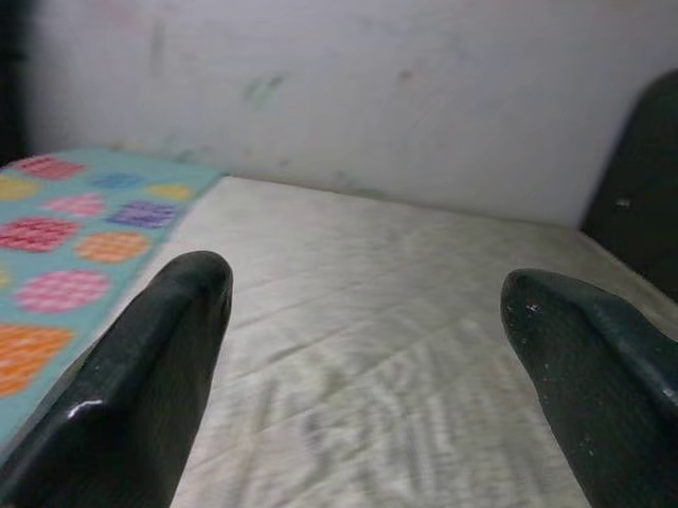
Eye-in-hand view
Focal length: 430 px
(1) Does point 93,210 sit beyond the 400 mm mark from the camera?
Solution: yep
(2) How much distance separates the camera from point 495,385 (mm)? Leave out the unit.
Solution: 674
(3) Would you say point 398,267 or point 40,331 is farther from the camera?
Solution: point 398,267
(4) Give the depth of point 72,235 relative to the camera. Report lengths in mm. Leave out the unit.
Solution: 845
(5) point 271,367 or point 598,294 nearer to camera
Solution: point 598,294
